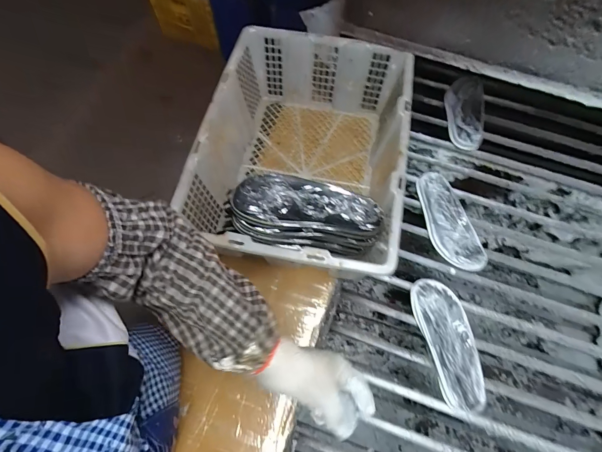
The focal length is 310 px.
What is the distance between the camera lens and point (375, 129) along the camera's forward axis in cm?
75.5

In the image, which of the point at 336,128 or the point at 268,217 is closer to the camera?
the point at 268,217

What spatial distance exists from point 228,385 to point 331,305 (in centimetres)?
23.0

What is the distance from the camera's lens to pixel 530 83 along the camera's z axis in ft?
1.932

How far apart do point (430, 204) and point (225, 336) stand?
21.56 inches

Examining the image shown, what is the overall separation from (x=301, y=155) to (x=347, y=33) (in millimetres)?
267

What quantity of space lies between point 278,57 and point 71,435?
72.6 cm

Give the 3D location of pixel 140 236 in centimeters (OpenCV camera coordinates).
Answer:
(-16.0, 1.0, 30.9)

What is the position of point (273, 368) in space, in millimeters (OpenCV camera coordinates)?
(-33, 167, 367)

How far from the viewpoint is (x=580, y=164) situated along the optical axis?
0.848 meters

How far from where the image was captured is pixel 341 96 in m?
0.744

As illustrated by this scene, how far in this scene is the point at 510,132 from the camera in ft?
2.856

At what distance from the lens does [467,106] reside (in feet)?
2.810

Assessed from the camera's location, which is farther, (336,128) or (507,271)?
(507,271)

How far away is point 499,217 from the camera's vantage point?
37.46 inches

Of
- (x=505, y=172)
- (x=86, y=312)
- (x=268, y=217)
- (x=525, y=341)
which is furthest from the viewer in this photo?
(x=525, y=341)

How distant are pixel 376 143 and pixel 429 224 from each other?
0.216 meters

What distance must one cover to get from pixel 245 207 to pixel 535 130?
877 mm

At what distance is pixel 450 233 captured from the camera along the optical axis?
2.238ft

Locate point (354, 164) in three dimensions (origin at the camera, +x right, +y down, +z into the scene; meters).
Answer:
(0.121, -0.141, 0.710)

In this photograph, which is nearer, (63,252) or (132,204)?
(63,252)

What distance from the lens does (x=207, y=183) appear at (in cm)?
56.9

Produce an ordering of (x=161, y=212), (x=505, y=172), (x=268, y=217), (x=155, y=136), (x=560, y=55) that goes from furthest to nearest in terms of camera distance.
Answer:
1. (x=155, y=136)
2. (x=505, y=172)
3. (x=560, y=55)
4. (x=268, y=217)
5. (x=161, y=212)
